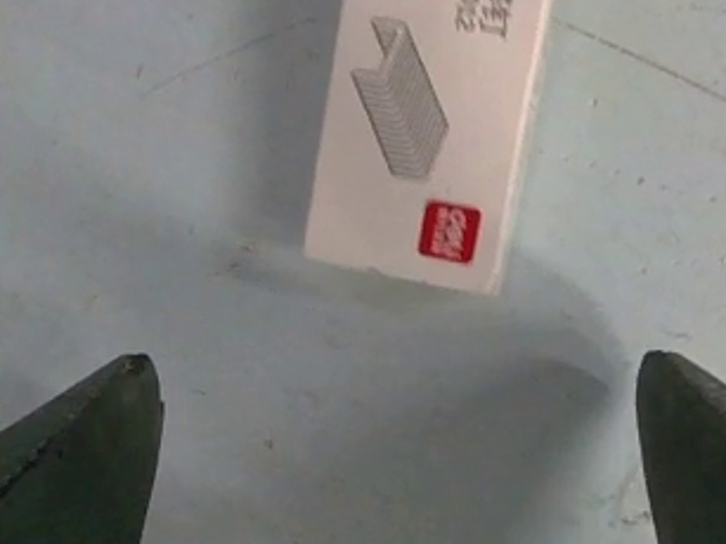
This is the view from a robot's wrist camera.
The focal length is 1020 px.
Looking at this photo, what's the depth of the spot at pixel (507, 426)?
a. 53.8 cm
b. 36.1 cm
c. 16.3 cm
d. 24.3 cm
c.
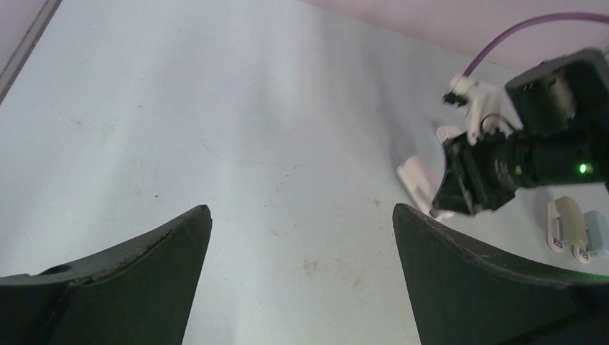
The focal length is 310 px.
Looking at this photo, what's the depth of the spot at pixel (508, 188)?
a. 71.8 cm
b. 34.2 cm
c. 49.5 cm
b.
